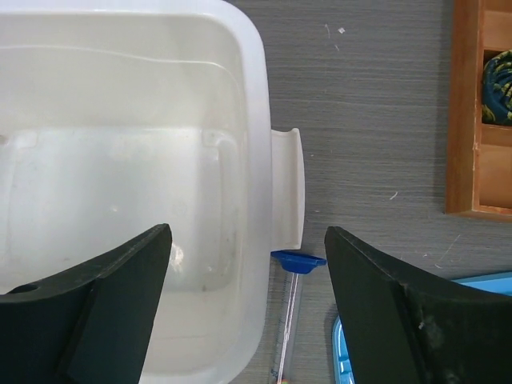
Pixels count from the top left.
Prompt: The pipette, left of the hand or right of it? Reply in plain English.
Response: Confirmed: right.

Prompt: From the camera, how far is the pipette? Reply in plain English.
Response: That's 0.310 m.

